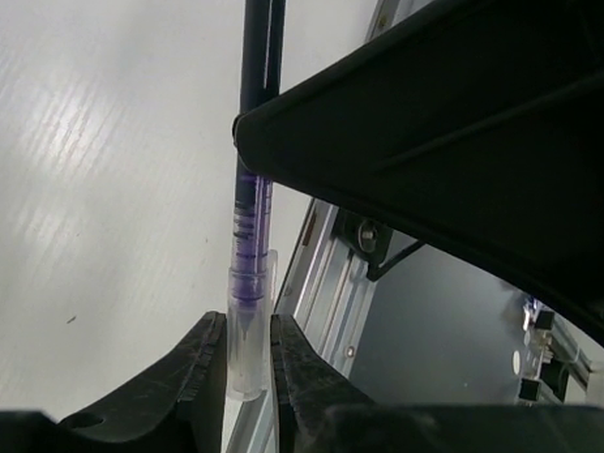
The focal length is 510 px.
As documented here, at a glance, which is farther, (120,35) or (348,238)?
(348,238)

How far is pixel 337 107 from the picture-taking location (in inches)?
4.43

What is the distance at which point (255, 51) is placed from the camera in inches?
4.90

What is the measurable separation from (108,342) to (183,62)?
17.1 centimetres

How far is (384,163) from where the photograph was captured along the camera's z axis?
112 millimetres

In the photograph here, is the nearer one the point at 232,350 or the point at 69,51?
the point at 232,350

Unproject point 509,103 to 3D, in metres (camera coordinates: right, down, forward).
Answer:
(0.038, -0.023, 0.099)

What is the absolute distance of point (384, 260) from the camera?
459mm

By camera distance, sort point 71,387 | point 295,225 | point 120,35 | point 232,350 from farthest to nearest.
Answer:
point 295,225 → point 120,35 → point 71,387 → point 232,350

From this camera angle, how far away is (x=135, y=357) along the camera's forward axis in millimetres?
283

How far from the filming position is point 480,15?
0.097m

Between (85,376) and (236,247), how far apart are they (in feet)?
0.573

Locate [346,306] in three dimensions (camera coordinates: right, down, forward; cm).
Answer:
(3.7, 6.8, 43.5)

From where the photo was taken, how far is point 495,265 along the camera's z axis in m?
0.106

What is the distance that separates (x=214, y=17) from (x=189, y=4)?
0.020m

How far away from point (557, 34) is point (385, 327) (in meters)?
0.410

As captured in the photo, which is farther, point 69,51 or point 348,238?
point 348,238

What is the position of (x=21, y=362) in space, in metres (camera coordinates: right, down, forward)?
(-0.137, 0.066, 0.235)

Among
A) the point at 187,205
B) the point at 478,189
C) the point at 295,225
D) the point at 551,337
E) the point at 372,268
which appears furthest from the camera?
the point at 551,337

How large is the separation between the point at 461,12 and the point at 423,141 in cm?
2.4

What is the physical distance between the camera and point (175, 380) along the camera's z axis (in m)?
0.088

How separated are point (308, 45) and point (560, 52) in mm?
327

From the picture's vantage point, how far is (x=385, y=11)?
0.483 meters
